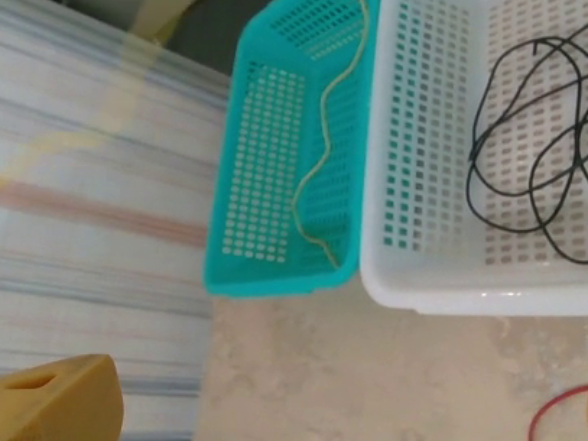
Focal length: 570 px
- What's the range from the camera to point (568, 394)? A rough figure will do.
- About 40 cm.
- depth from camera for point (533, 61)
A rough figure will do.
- About 47 cm.
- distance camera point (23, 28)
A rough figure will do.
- About 80 cm.
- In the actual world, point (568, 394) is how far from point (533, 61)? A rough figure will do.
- About 27 cm.
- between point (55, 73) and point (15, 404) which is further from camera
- Point (55, 73).
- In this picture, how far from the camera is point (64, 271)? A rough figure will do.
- About 81 cm.
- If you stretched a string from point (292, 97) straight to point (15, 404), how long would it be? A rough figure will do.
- About 69 cm.
